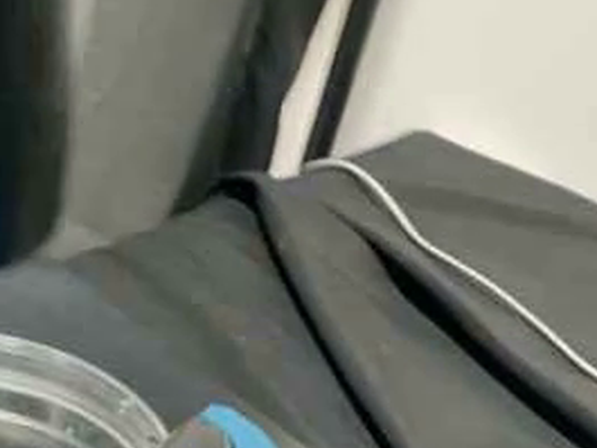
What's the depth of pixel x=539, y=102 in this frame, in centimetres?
86.9 cm

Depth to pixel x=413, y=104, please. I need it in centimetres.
93.5 cm

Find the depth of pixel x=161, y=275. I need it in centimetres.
60.6 cm

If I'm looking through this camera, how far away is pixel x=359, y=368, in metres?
0.568 m

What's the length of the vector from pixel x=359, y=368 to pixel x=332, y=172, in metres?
0.232 m

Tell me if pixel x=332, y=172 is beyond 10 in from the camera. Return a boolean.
true

